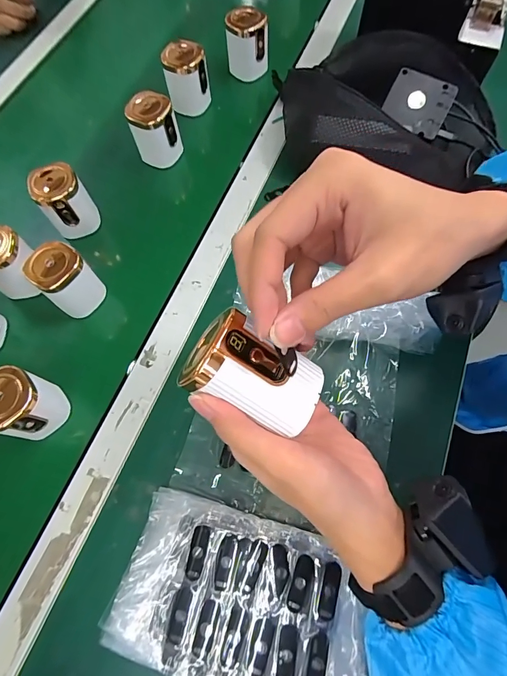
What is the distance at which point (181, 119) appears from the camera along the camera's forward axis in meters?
0.57

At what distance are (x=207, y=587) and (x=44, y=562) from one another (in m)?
0.16

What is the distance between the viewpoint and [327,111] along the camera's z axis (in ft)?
1.53

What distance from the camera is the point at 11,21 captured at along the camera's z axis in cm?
64.8

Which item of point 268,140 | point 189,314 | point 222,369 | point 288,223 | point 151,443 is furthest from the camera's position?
point 268,140

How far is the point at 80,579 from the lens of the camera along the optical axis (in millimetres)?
341

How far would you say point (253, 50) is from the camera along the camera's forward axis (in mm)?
555

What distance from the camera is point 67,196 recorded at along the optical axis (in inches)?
17.26

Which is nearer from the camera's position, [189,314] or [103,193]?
[189,314]

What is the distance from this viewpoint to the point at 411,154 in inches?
17.70

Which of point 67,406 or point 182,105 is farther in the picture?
point 182,105

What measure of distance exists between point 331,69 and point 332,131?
13.4 centimetres

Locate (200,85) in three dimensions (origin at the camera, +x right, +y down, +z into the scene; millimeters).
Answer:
(-77, -365, 537)

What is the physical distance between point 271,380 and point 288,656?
0.23 m

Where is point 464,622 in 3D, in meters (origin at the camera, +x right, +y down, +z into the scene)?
(0.131, 0.177, 0.231)

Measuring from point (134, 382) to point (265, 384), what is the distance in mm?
243

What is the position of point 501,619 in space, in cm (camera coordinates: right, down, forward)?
(15.1, 17.2, 22.7)

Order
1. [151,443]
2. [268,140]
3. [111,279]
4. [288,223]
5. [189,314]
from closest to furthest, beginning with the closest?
[288,223]
[151,443]
[189,314]
[268,140]
[111,279]

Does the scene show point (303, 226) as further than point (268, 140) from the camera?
No

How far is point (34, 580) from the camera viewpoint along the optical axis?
1.122 feet

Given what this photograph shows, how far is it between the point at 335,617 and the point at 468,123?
56.1 centimetres

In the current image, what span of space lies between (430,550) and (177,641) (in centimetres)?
21.1

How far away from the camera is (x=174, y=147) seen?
51.0 centimetres
